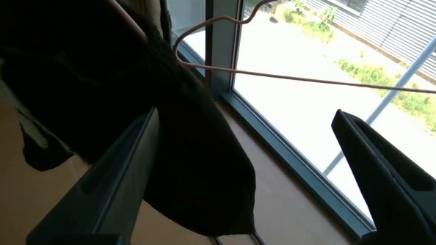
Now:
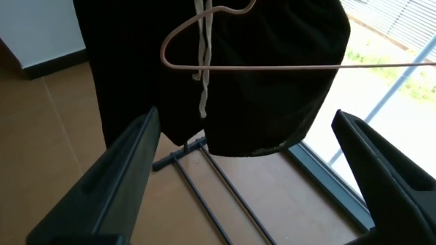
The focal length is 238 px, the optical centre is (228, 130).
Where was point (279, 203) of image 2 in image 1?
[274, 213]
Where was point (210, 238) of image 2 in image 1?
out of view
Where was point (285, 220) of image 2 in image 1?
[281, 230]
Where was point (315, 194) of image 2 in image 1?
[310, 204]
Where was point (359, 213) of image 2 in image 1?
[354, 224]
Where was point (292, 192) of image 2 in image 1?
[288, 202]
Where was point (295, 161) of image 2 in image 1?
[291, 171]
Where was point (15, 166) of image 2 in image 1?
[8, 172]
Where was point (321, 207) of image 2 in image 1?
[317, 218]
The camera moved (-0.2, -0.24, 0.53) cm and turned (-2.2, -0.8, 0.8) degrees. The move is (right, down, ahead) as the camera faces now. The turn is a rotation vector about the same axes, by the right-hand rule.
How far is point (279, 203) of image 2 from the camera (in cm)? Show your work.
In image 1: (274, 213)
Lens distortion: small
Corrected for the turn = (274, 213) rotated by (2.2, 0.8, -0.8) degrees = (278, 202)
Disparity in x = 278 − 279 = -1 px, too small to triangulate
Depth by eye ≈ 124.6 cm
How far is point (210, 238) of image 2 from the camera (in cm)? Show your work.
In image 1: out of view, so can't triangulate
Depth by eye ≈ 111.3 cm
